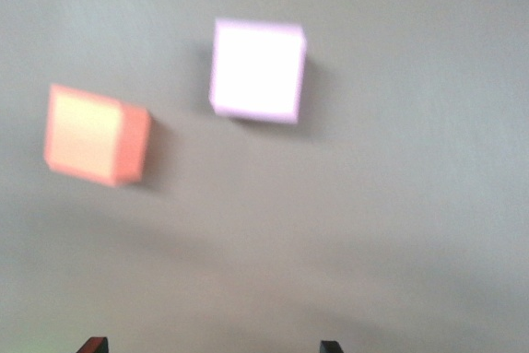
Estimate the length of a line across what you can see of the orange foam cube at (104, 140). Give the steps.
Physical size ≈ 8.6 cm
Endpoints: (46, 126), (147, 151)
Apparent size = √((147 − 46)² + (151 − 126)²) = 104 px
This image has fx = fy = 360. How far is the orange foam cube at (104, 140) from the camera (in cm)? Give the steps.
Depth = focal length × physical size / apparent size = 360 × 8.6 / 104 = 29.8 cm
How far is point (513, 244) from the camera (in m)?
0.324
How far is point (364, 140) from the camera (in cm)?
31.9
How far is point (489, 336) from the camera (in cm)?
34.7
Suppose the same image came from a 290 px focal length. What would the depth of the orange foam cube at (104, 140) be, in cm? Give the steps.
Depth = focal length × physical size / apparent size = 290 × 8.6 / 104 = 24.0 cm
